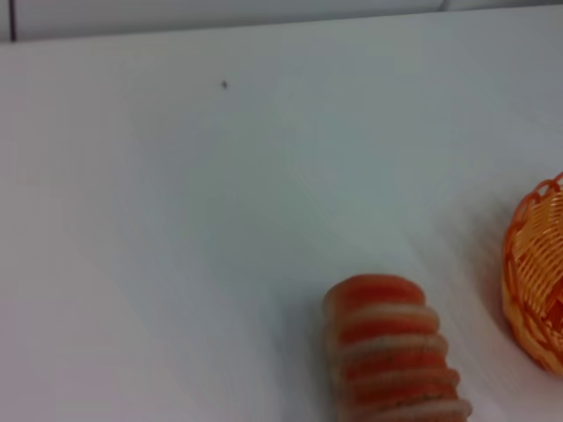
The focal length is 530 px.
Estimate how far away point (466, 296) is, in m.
0.332
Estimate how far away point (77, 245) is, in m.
0.272
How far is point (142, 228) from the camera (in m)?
0.289
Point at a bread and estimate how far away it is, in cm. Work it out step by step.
Pixel: (391, 351)
Edges: (325, 348), (447, 348)
Apparent span = 447 - 325 = 122 px
Actual span ≈ 5.7 cm
Depth = focal length × actual span / apparent span = 530 × 5.7 / 122 = 24.8 cm
